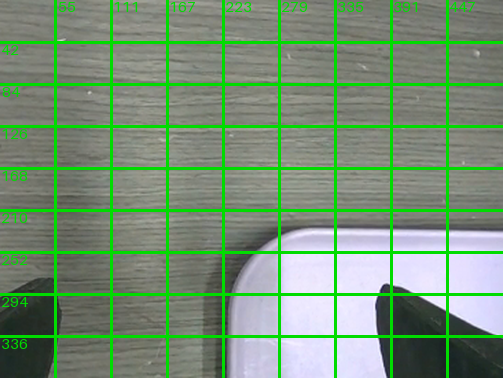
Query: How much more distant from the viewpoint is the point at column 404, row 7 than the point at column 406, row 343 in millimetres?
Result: 129
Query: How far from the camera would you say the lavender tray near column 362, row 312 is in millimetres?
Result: 232
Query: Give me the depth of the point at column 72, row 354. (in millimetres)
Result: 195
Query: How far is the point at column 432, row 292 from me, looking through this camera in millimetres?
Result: 243
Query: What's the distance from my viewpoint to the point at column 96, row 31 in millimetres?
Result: 209
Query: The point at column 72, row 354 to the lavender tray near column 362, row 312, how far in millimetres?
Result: 121
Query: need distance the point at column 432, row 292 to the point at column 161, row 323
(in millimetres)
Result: 122
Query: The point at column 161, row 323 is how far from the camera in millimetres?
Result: 207
